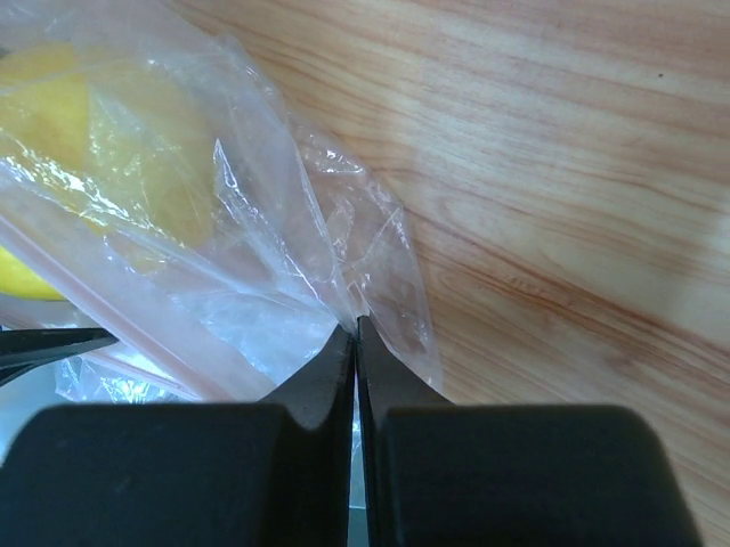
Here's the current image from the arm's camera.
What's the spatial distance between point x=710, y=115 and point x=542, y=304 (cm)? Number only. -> 5.4
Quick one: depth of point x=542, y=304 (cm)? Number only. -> 11.7
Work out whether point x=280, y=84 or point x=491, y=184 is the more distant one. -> point x=280, y=84
